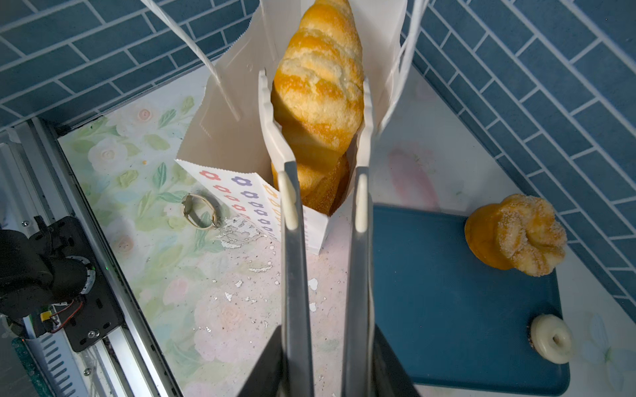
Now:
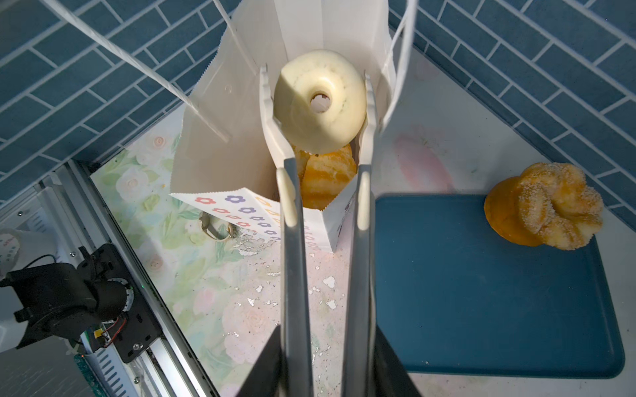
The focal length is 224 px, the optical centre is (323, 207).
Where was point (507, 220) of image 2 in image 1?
[485, 242]
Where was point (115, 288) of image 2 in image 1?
[73, 267]
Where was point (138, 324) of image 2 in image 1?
[97, 309]
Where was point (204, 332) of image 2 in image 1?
[173, 325]
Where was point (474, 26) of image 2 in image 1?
[473, 60]
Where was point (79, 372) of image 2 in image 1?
[16, 358]
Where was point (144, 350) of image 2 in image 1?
[100, 339]
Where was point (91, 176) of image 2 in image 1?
[59, 139]
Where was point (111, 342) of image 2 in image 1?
[61, 328]
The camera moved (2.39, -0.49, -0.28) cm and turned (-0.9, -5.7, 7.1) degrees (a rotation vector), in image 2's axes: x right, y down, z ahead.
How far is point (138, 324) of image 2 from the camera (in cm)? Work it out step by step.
Match in image 1: (97, 309)
Lens distortion: small, but non-square pixels can throw off triangulation
Estimated depth ≈ 39.0 cm
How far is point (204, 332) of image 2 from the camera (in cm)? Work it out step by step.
Match in image 1: (173, 325)
Lens distortion: small, but non-square pixels can throw off triangulation
Estimated depth ≈ 39.3 cm
